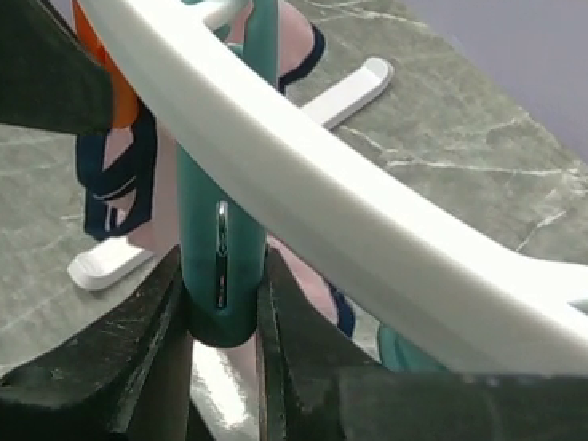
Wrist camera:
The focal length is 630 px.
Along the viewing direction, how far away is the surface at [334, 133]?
about 62.6 cm

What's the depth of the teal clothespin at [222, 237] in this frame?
about 11.0 cm

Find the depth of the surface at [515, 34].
about 62.8 cm

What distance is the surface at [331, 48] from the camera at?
about 69.3 cm

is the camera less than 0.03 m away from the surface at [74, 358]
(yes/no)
no

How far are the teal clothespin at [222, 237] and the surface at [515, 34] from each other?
about 59.7 cm

